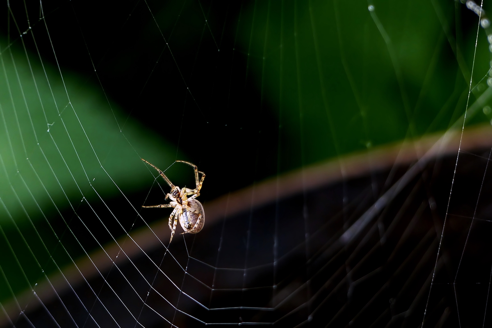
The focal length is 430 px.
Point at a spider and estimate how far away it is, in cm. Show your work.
Pixel: (184, 203)
Edge pixels: (176, 161), (191, 233)
Size in the image = sqrt((191 - 176)^2 + (233 - 161)^2) = 74 px
Physical size: about 1.3 cm
Depth = focal length * physical size / size in the image = 430 * 1.3 / 74 = 7.6 cm
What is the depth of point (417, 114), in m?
0.078
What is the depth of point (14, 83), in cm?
6.4
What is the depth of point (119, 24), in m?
0.061
